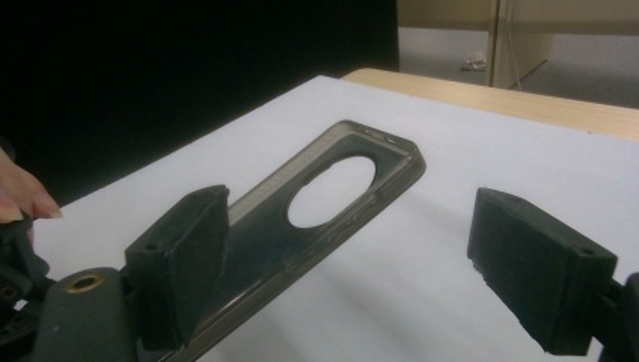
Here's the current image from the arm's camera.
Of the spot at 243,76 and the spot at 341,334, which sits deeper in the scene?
Between the spot at 243,76 and the spot at 341,334, the object deeper in the scene is the spot at 243,76.
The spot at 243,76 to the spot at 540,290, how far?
The segment joining the spot at 243,76 and the spot at 540,290 has a length of 1166 mm.
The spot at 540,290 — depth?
The photo places the spot at 540,290 at a depth of 72 mm.
